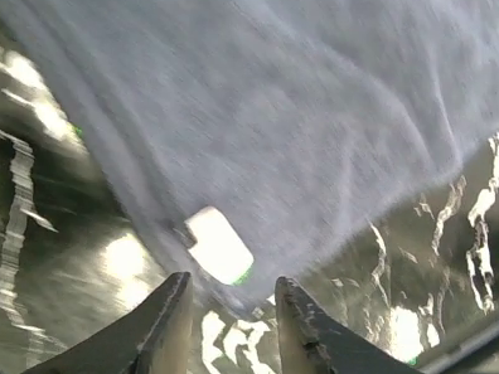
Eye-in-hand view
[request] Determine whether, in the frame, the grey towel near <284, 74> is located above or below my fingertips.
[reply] above
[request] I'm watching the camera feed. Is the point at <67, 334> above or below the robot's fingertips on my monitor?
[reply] below
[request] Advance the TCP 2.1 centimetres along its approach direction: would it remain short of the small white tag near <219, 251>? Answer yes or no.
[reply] yes
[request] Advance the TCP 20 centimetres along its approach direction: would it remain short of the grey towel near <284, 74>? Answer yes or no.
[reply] no
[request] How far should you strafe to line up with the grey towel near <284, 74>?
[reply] 1.9 centimetres right
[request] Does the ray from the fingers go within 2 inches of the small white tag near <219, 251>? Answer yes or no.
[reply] yes
